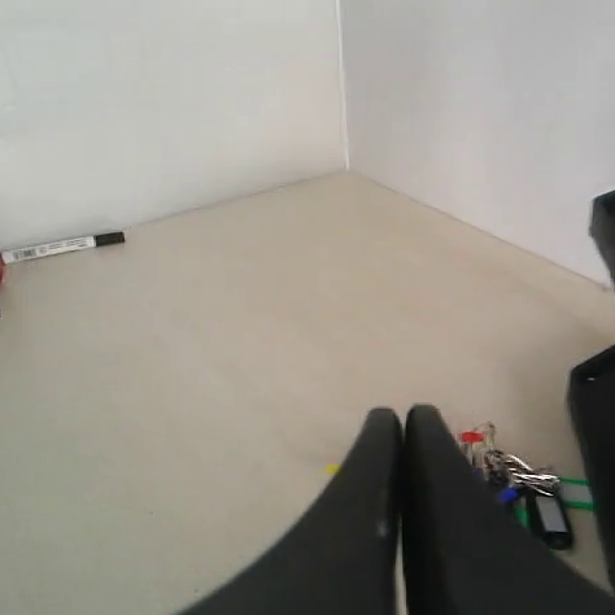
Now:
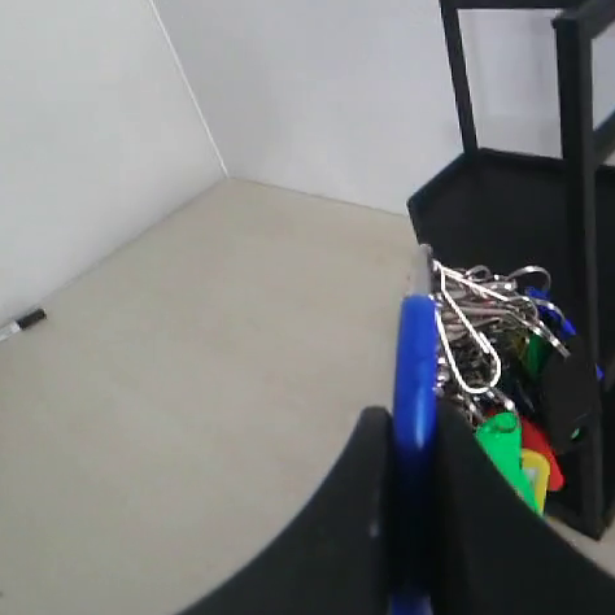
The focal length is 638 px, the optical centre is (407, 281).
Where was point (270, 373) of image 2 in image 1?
[349, 364]
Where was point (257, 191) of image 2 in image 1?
[374, 191]
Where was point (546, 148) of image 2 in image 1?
out of view
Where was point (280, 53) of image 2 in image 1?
[457, 45]
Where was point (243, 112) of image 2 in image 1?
[390, 104]
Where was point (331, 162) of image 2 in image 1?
[468, 176]
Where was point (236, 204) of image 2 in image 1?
[350, 196]
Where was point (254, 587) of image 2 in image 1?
on the gripper
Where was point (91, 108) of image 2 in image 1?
[245, 51]
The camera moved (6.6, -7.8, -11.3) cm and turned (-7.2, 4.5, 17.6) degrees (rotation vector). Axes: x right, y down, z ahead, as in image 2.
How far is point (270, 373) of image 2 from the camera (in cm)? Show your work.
In image 1: (349, 364)
Lens distortion: small
Without the rotation = (349, 364) rotated by (7.2, -4.5, -17.6) degrees = (315, 306)
Disparity in y = 306 - 373 = -67 px
Pixels from centre = 306 - 281 = 25 px
Depth = (focal length * move down - pixels from centre * move ahead) / disparity = (638 * (-7.8) - 25 * (-11.3)) / (-67) = (-4976.4 - (-282.5)) / (-67) = -4693.9 / (-67) = 70.1 cm
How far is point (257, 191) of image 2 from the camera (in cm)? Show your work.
In image 1: (374, 191)
Lens distortion: small
Without the rotation = (374, 191) rotated by (7.2, -4.5, -17.6) degrees = (284, 130)
Disparity in y = 130 - 191 = -61 px
Pixels from centre = 130 - 281 = -151 px
Depth = (focal length * move down - pixels from centre * move ahead) / disparity = (638 * (-7.8) - (-151) * (-11.3)) / (-61) = (-4976.4 - 1706.3) / (-61) = -6682.7 / (-61) = 109.6 cm
